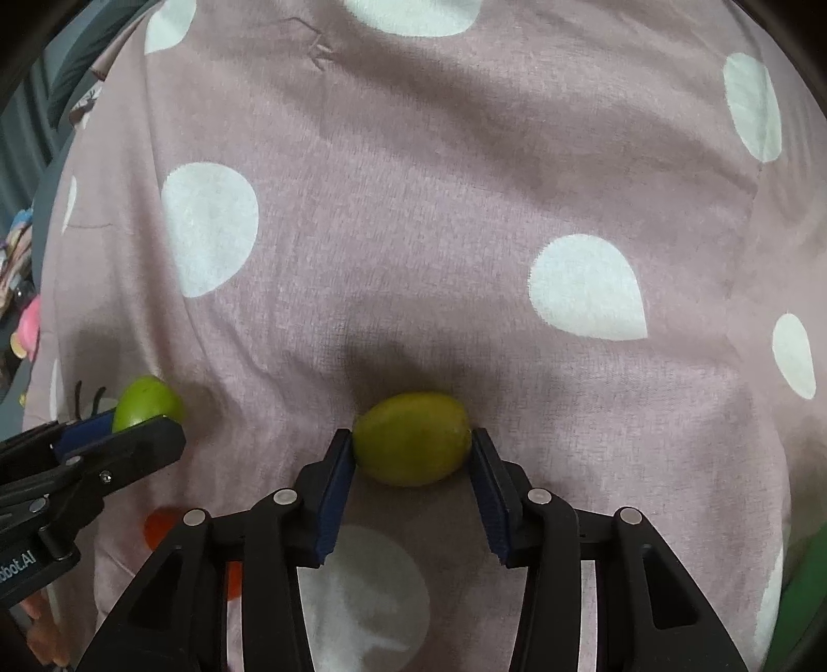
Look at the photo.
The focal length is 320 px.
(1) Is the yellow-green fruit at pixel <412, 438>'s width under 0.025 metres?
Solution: No.
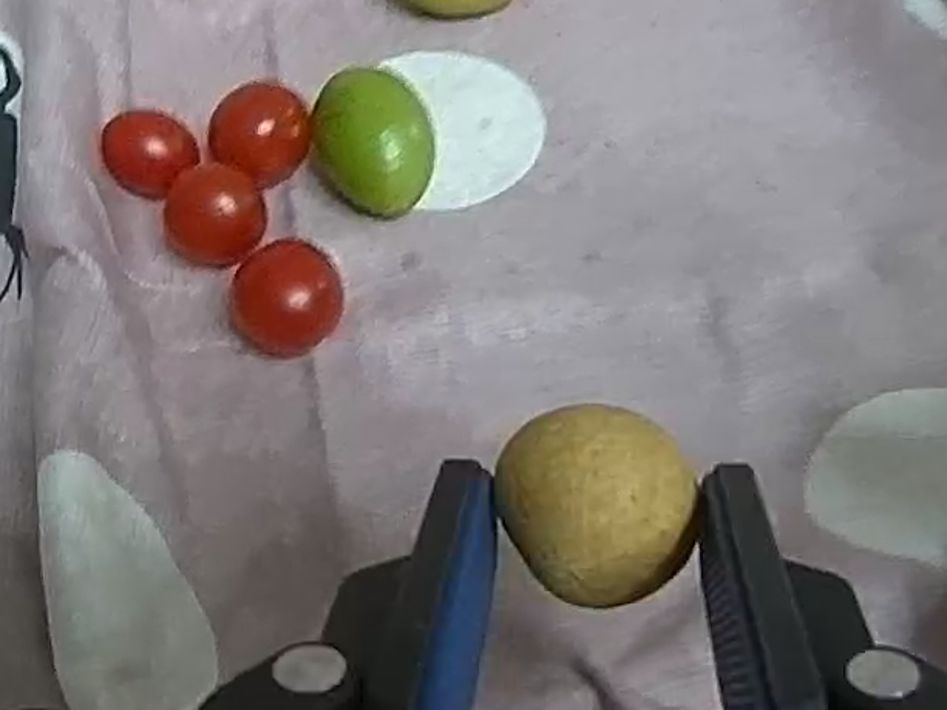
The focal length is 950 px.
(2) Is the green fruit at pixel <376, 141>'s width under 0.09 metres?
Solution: Yes.
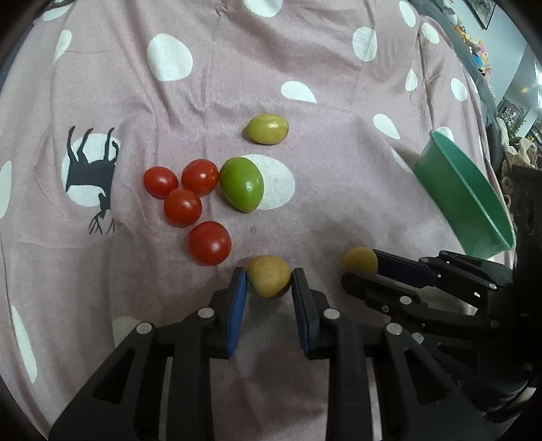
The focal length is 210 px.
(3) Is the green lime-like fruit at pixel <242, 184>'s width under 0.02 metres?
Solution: No.
